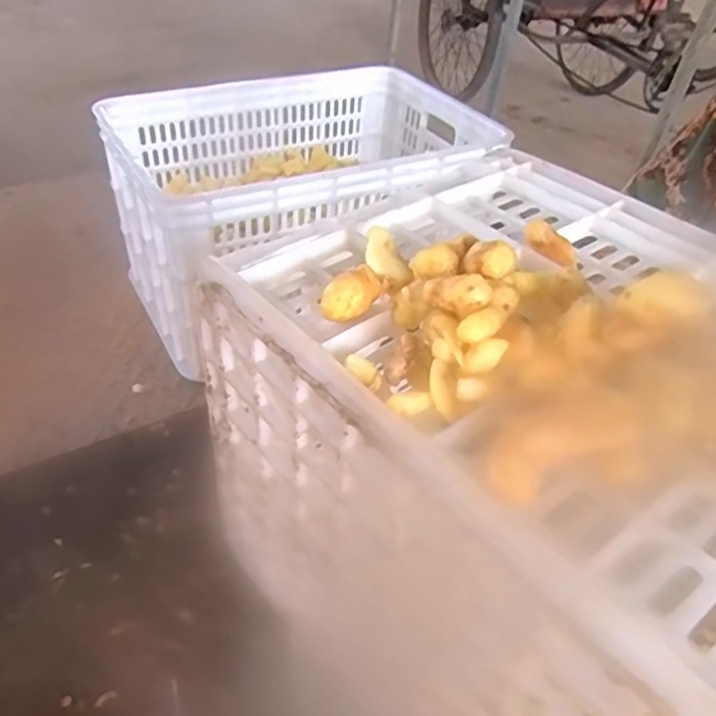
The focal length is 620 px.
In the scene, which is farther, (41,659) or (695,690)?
(41,659)

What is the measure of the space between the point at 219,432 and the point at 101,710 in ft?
1.652

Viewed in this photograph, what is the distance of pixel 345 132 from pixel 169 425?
620 millimetres

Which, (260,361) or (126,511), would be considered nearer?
(260,361)

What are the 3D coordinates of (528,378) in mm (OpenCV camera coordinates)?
(80, 10, 294)

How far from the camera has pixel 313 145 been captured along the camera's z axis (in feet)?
3.609

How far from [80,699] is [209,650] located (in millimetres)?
164

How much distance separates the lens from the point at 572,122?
7.974ft

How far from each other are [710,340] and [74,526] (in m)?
0.899

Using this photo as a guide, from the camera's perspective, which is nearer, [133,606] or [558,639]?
[558,639]

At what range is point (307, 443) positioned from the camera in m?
0.365

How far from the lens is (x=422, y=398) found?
292 mm

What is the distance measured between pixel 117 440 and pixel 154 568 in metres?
0.209

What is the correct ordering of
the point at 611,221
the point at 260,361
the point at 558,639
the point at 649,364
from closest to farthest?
1. the point at 558,639
2. the point at 649,364
3. the point at 260,361
4. the point at 611,221

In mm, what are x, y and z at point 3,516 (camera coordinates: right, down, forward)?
(-531, 236, 889)

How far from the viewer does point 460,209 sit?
453 millimetres

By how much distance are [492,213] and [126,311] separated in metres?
0.714

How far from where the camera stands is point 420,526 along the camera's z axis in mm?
295

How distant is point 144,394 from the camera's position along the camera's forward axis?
845 millimetres

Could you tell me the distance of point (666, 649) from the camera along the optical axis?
226mm

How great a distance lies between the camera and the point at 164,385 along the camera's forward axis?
0.860m

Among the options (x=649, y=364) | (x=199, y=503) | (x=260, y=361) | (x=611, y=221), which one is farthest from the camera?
(x=199, y=503)

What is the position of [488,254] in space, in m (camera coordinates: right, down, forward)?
(0.069, -0.054, 0.333)
